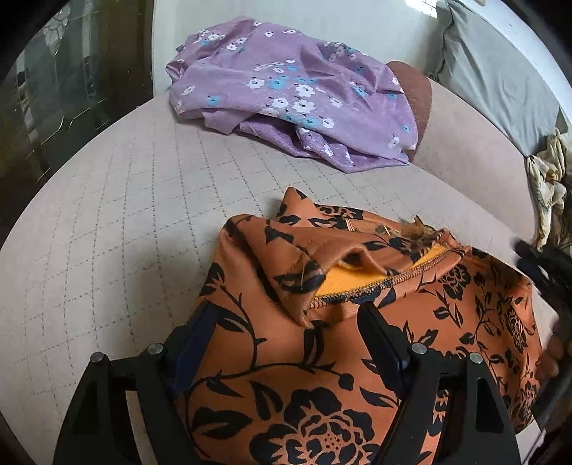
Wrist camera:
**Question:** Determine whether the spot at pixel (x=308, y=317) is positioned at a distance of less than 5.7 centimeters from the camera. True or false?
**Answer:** false

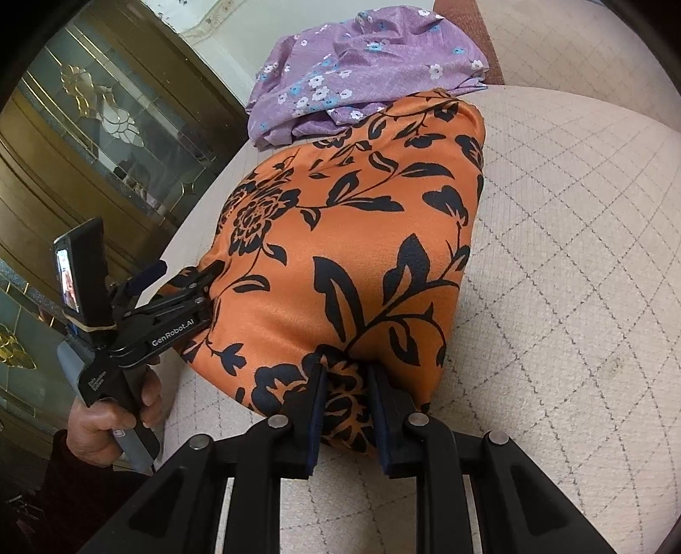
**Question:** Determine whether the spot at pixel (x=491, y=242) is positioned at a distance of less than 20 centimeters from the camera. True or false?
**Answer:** true

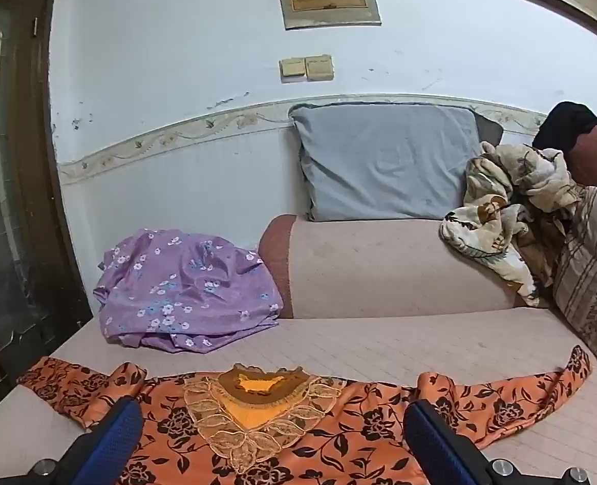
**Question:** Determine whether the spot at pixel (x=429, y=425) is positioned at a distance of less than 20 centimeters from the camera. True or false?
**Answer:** true

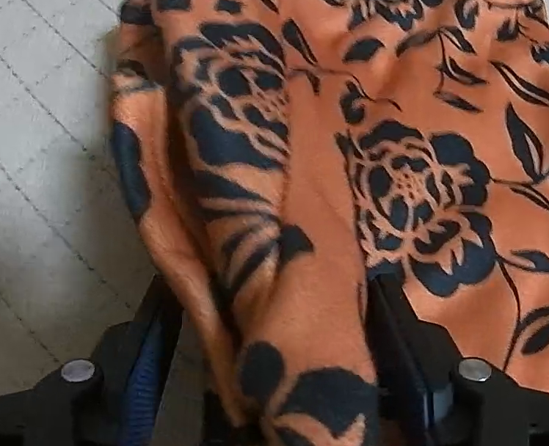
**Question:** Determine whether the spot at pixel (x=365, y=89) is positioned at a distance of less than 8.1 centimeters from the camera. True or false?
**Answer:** false

